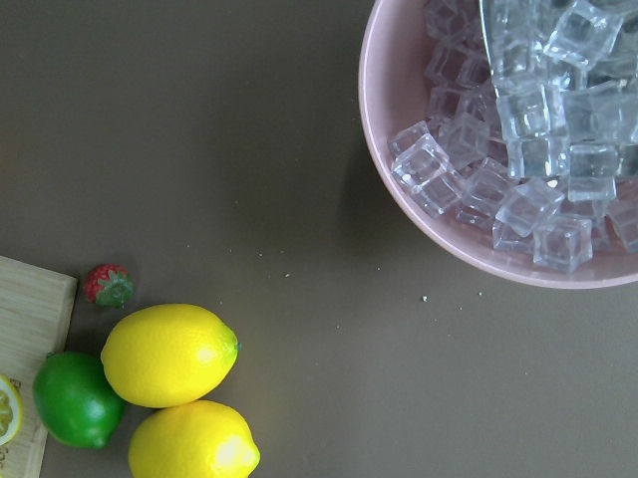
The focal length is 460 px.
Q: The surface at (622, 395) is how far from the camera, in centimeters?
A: approx. 29.8 centimetres
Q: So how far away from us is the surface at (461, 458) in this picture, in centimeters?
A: approx. 31.2 centimetres
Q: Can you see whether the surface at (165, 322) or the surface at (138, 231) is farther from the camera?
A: the surface at (138, 231)
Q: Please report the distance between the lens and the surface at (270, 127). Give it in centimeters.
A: approx. 33.0 centimetres
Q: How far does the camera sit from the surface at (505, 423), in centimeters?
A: approx. 30.8 centimetres
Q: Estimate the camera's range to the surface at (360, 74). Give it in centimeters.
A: approx. 22.1 centimetres
